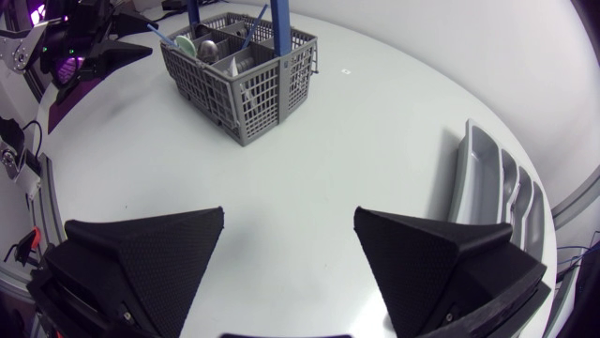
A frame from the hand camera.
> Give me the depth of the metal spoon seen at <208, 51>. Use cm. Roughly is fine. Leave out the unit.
22
